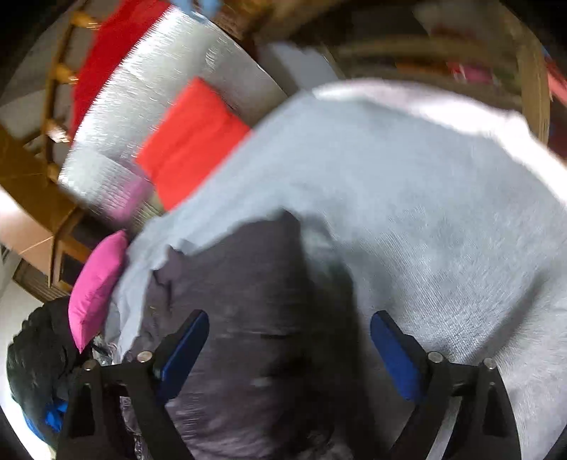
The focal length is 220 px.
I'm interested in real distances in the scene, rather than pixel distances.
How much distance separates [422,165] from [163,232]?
61.1 centimetres

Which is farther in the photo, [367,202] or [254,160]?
[254,160]

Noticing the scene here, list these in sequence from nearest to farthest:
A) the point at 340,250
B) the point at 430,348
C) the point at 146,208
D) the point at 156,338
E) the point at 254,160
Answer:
the point at 430,348 → the point at 340,250 → the point at 156,338 → the point at 254,160 → the point at 146,208

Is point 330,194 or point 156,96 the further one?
point 156,96

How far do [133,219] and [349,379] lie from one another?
114.2cm

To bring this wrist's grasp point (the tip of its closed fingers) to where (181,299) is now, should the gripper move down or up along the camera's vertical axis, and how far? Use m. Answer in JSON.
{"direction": "down", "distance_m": 0.033}

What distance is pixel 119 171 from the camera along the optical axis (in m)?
0.70

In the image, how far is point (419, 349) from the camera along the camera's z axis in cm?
7.2

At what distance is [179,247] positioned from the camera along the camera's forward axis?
42.5cm

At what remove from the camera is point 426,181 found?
0.499 ft

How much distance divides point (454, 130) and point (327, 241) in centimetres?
18.8

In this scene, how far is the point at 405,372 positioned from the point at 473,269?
3.49 inches

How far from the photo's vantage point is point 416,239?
0.454 ft

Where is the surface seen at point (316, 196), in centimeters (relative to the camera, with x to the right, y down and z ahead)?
(3.1, -5.7, 22.8)

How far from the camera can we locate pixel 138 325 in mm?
432

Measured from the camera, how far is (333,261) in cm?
17.5

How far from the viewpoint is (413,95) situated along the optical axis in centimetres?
22.2

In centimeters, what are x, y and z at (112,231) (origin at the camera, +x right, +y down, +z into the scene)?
(-93.2, -9.5, 88.3)

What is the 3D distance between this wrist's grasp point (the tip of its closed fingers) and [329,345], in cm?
4.1

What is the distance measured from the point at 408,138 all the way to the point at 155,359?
0.27m

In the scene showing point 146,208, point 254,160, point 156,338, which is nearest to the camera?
point 156,338

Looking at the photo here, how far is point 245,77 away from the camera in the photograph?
1.935 ft

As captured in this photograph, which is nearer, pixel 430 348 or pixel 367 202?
pixel 430 348

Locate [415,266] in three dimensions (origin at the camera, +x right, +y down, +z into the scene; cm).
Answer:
(8.8, 1.2, 13.1)

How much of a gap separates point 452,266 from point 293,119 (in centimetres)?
40.7

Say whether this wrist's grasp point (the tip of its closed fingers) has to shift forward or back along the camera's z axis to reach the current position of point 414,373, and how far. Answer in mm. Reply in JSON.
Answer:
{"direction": "back", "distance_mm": 68}

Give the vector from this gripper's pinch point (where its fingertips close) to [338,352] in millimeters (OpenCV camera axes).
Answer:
(34, 34, 4)
